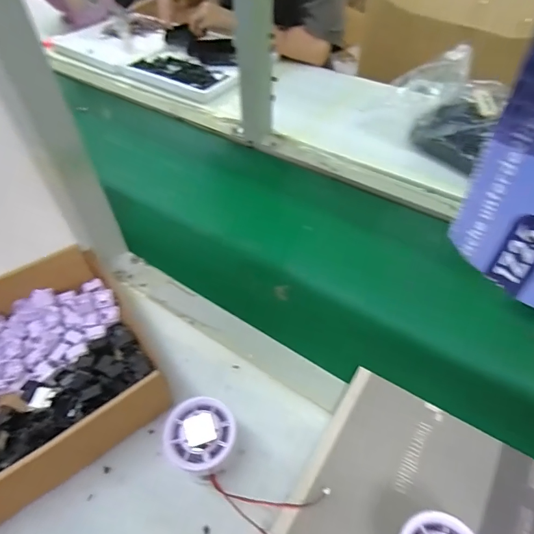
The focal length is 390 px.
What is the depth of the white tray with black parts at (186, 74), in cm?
88.1
